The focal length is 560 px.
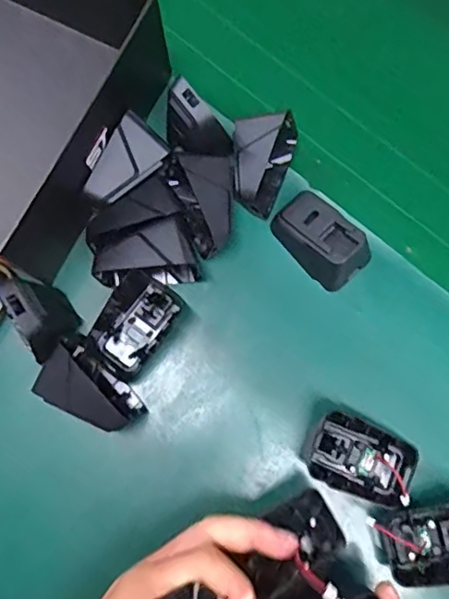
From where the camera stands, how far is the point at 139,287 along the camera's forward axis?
0.377 metres

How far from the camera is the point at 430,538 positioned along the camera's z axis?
0.353 m

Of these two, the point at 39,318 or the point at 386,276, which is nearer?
the point at 39,318

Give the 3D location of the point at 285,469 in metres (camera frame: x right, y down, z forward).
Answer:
(0.041, 0.112, 0.373)

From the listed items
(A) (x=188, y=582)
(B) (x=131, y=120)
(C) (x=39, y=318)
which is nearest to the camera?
(A) (x=188, y=582)

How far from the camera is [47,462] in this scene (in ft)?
1.227

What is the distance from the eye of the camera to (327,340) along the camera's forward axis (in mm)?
388

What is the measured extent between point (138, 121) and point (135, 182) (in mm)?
40

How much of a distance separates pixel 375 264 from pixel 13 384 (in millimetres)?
260

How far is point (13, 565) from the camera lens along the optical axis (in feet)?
1.166

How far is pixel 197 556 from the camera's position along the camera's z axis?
0.975 ft

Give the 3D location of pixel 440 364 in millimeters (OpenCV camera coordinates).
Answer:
(149, 45, 382)

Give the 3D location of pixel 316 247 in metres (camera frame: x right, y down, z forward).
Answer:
(0.060, -0.034, 0.362)

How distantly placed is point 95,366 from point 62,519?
0.097 meters

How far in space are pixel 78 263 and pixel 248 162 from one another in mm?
144

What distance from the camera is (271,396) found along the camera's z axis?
381mm

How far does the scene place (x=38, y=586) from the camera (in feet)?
1.151

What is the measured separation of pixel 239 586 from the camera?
0.959 feet

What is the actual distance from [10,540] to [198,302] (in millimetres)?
191

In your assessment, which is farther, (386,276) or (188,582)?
(386,276)

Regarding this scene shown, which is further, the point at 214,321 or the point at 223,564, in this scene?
the point at 214,321

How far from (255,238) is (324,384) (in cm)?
11.3

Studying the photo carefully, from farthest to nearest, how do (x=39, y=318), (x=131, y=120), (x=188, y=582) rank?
(x=131, y=120)
(x=39, y=318)
(x=188, y=582)
